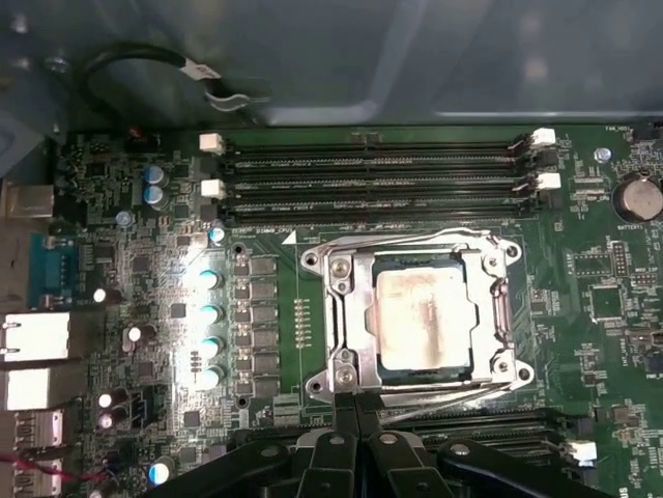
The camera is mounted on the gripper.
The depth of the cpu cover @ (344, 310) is 179 millimeters.
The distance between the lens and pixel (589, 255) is 196 millimeters.
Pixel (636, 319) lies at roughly 194 millimeters from the camera.
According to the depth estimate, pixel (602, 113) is 197 millimeters from the camera.
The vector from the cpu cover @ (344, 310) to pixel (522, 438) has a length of 97 millimeters.
